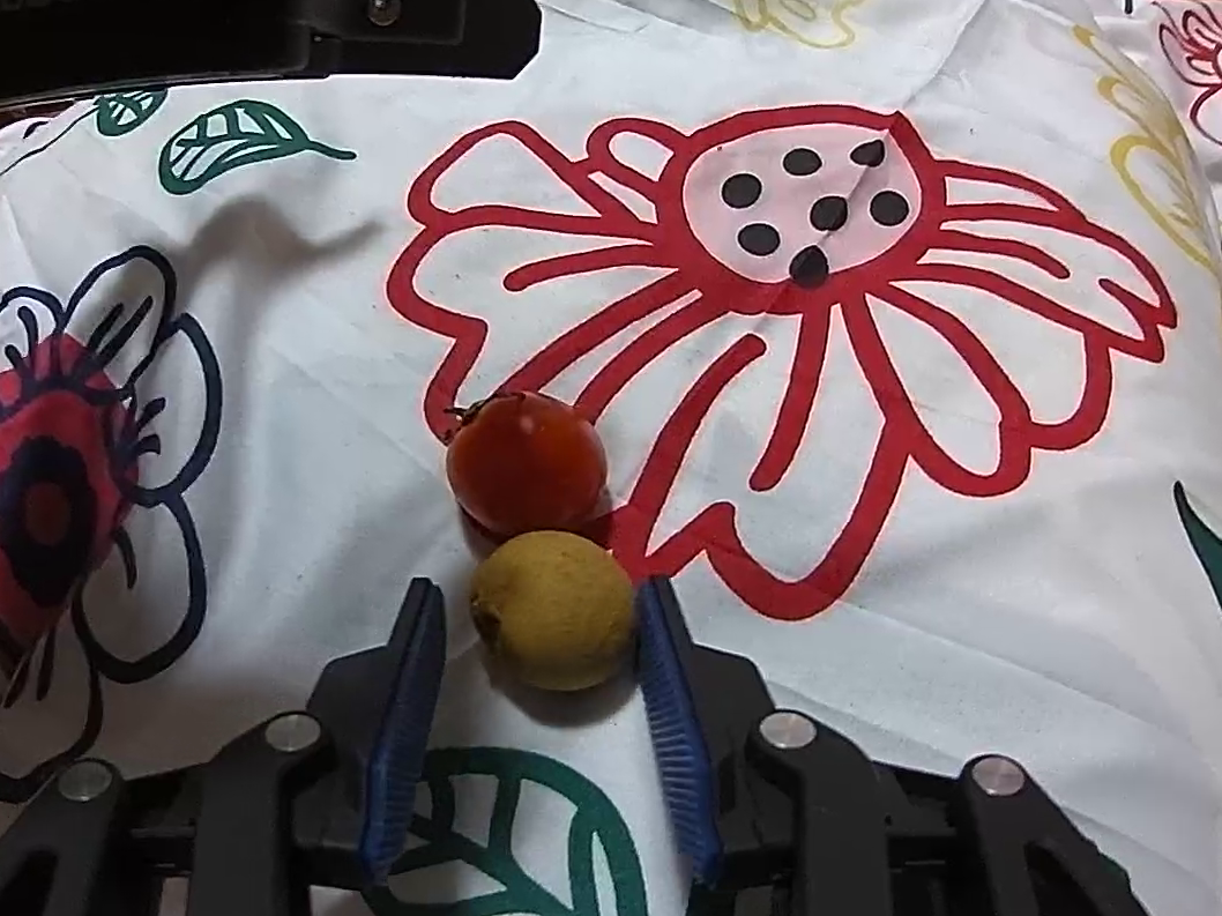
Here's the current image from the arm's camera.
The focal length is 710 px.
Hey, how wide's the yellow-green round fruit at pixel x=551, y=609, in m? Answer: 0.027 m
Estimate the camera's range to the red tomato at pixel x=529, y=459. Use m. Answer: 0.129 m
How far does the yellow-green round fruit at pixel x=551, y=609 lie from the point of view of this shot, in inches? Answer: 4.4 in
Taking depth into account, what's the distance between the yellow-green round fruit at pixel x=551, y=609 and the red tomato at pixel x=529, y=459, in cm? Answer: 3.0 cm
